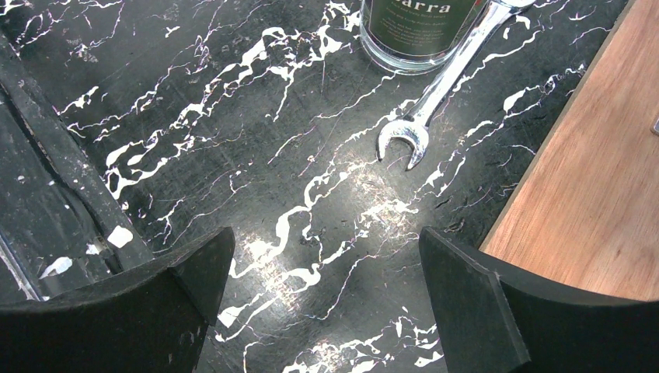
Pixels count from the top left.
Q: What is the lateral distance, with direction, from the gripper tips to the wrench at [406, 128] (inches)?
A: In the left-right direction, the wrench at [406, 128] is displaced from the claw by 2.8 inches right.
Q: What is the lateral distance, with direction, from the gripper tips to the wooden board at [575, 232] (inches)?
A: In the left-right direction, the wooden board at [575, 232] is displaced from the claw by 8.0 inches right.
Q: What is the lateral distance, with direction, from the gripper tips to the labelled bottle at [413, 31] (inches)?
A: In the left-right direction, the labelled bottle at [413, 31] is displaced from the claw by 2.5 inches right.
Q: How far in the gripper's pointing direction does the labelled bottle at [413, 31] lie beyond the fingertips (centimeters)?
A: The forward offset of the labelled bottle at [413, 31] from the gripper's fingertips along the approach axis is 15.6 centimeters.
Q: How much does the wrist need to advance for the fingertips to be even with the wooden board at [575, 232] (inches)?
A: The approach depth from the fingertips to the wooden board at [575, 232] is about 2.5 inches.
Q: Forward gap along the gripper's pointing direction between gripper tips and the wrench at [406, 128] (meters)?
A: Ignoring sideways offset, the wrench at [406, 128] is ahead of the fingertips along the gripper's axis by 0.152 meters.
